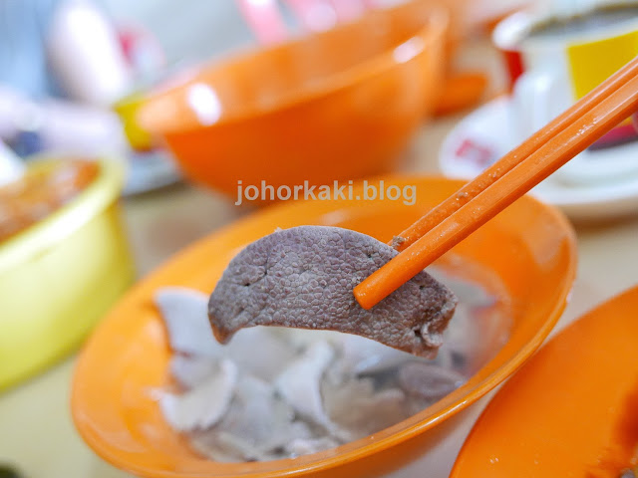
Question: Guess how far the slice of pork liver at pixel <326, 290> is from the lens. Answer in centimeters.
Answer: About 24.8 centimeters.

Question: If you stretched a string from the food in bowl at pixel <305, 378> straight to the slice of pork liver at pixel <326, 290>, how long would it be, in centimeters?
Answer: About 4.6 centimeters.

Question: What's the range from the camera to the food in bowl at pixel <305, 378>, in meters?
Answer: About 0.283 meters.

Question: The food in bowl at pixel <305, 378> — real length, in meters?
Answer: About 0.108 meters.

